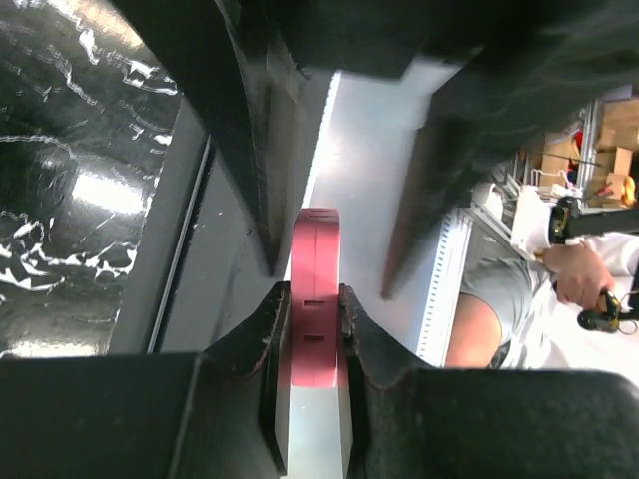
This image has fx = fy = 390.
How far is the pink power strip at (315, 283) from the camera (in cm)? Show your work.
Actual size ≈ 6.4 cm
Edge pixels: (315, 209), (315, 387)
Apparent size = 387 - 209 = 178 px
Distance = focal length · actual size / apparent size = 390 · 6.4 / 178 = 14.0 cm
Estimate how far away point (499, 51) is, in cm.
7.8
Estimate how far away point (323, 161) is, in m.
0.470
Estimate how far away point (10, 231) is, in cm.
25.9
